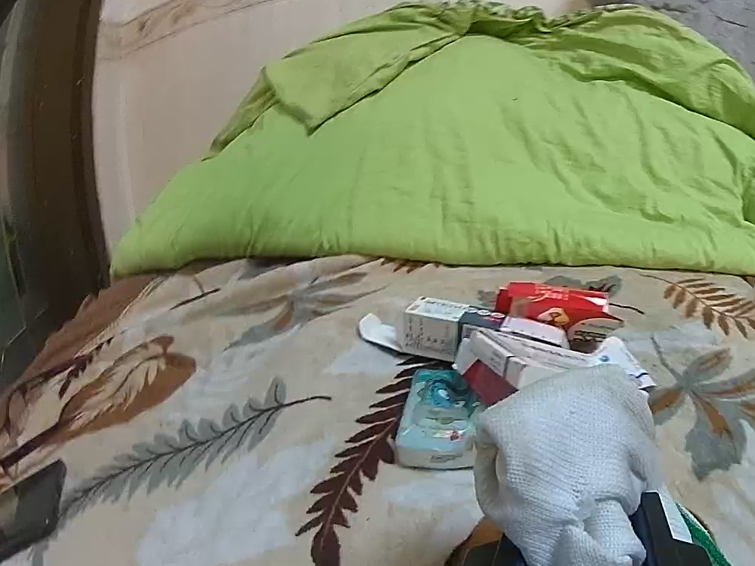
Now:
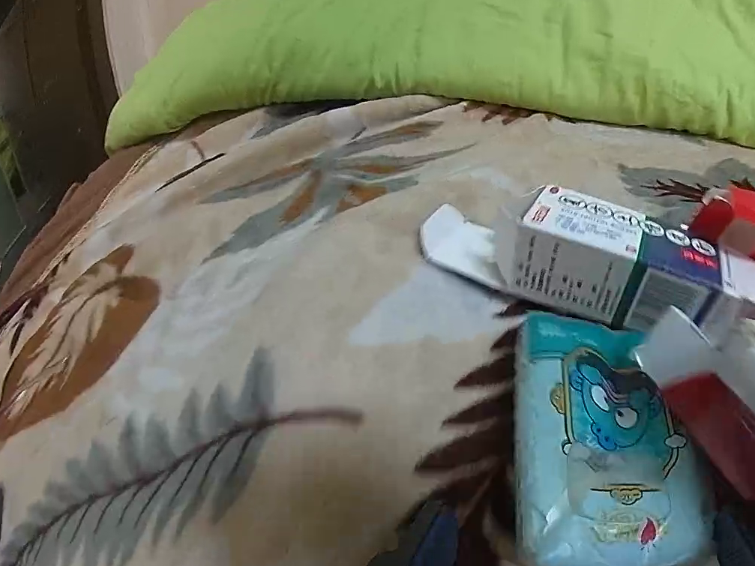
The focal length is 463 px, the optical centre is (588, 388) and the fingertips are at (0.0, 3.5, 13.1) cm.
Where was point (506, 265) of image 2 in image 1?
[401, 337]
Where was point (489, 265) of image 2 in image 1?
[394, 341]
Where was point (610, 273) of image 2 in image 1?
[448, 331]
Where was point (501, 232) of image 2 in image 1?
[398, 324]
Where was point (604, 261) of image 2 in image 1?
[444, 325]
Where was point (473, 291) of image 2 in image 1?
[387, 353]
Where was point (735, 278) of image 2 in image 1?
[510, 324]
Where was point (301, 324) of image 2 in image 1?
[297, 367]
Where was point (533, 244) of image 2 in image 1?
[411, 321]
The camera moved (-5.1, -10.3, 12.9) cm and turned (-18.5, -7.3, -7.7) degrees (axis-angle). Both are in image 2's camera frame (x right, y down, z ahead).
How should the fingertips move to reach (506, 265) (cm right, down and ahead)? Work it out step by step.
Same point in image 1: (401, 337)
Lens distortion: small
With the camera's turn undone = (401, 337) rotated by (18.5, 7.3, 7.7) degrees = (471, 157)
Disparity in y = 157 − 265 = -108 px
Pixels from centre = 157 − 388 = -231 px
Depth = (focal length × move down − pixels from centre × move ahead) / disparity = (463 × (-10.3) − (-231) × 12.9) / (-108) = (-4768.9 − (-2979.9)) / (-108) = -1789 / (-108) = 16.6 cm
Right of the camera ≈ -3.0 cm
Down from the camera ≈ -4.6 cm
From the fingertips = (right, down, depth) − fingertips = (-3.0, -4.6, 16.6) − (0.0, 3.5, 13.1) = (-3.0, -8.1, 3.5) cm
Between the fingers? no
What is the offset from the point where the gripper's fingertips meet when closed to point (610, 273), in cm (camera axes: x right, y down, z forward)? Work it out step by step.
Same point in image 1: (448, 331)
Lens distortion: small
With the camera's turn undone = (448, 331) rotated by (18.5, 7.3, 7.7) degrees = (520, 155)
Disparity in y = 155 − 273 = -118 px
Pixels from centre = 155 − 388 = -233 px
Depth = (focal length × move down − pixels from centre × move ahead) / disparity = (463 × (-10.3) − (-233) × 12.9) / (-118) = (-4768.9 − (-3005.7)) / (-118) = -1763.2 / (-118) = 14.9 cm
Right of the camera = (x − centre x) × depth / focal length = (610 − 588) × 14.9 / 463 = 0.7 cm
Down from the camera = (y − centre y) × depth / focal length = (273 − 388) × 14.9 / 463 = -3.7 cm
From the fingertips = (right, down, depth) − fingertips = (0.7, -3.7, 14.9) − (0.0, 3.5, 13.1) = (0.7, -7.2, 1.8) cm
Between the fingers? no
